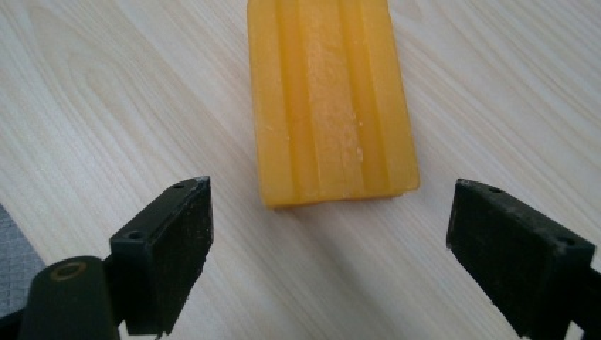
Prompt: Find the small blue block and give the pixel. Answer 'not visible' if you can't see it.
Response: not visible

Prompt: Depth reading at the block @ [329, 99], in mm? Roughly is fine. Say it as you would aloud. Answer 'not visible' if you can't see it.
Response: one hundred forty millimetres

